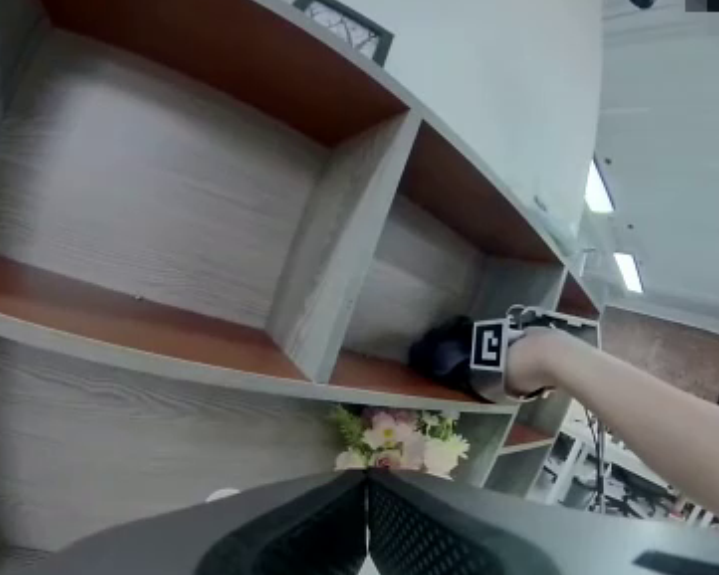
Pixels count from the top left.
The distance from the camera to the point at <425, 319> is 0.426 m.
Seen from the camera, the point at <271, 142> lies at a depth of 0.275 m.
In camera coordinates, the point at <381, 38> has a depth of 0.290 m.
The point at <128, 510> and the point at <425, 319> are 0.454 m apart.
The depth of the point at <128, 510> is 0.238 m.
